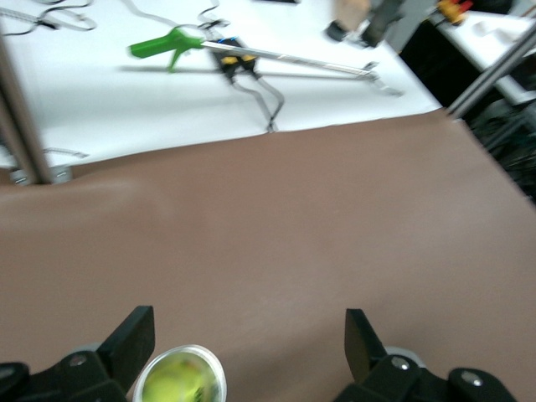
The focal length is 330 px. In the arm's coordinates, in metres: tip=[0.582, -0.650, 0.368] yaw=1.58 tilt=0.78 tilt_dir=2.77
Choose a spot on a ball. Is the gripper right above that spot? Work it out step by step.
Ball: at (171, 387)
Going straight down, the gripper lands at: (196, 378)
Offset right in the picture ~ -0.022 m
Offset up in the picture ~ -0.008 m
Picture right, in the arm's axes = (cos(yaw), sin(yaw)) = (cos(1.58), sin(1.58)) = (-0.009, 1.000)
Picture up, in the arm's axes = (-sin(yaw), cos(yaw)) = (-1.000, -0.009)
Move = offset right * picture right + offset up * picture up = -0.022 * (-0.009, 1.000) + (-0.008) * (-1.000, -0.009) = (0.008, -0.022) m
New position = tip + move = (0.582, -0.650) + (0.008, -0.022) = (0.590, -0.672) m
Length of the move = sqrt(0.008**2 + (-0.022)**2) = 0.023 m
Lined up (within 0.02 m)? 0.023 >= 0.02, so no
